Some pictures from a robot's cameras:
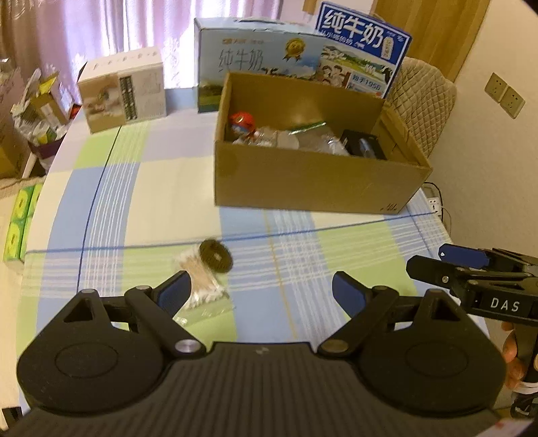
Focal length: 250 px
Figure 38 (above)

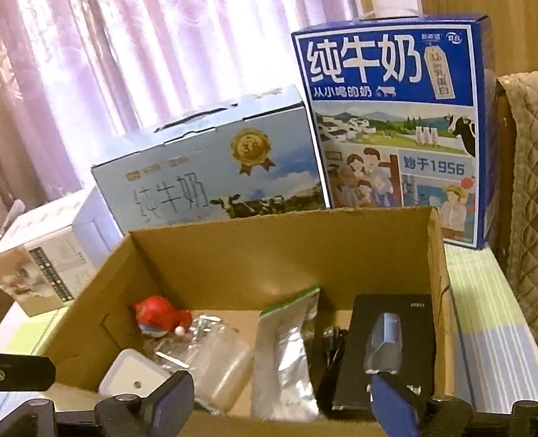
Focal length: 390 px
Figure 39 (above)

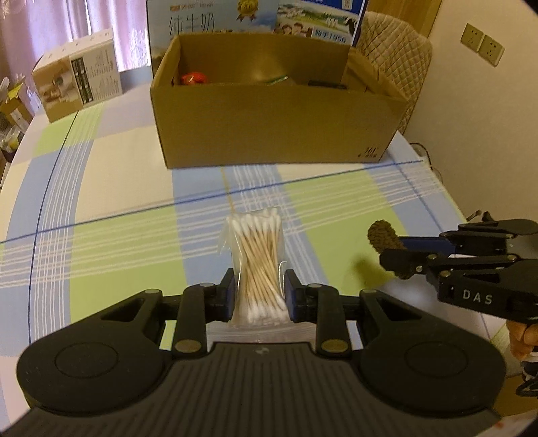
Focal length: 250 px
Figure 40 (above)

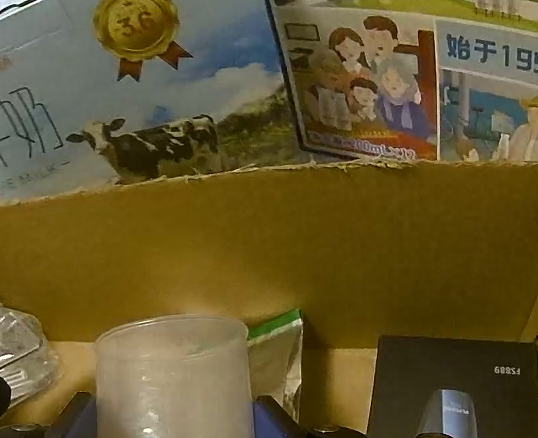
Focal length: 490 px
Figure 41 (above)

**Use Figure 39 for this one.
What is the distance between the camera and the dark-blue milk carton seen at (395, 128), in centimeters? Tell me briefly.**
Approximately 43.9 cm.

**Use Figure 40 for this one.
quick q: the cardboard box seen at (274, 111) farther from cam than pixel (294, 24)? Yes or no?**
No

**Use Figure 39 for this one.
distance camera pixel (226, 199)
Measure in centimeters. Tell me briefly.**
49.3 cm.

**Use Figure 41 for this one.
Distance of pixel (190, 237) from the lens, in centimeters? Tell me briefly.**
Maybe 21.7 cm.

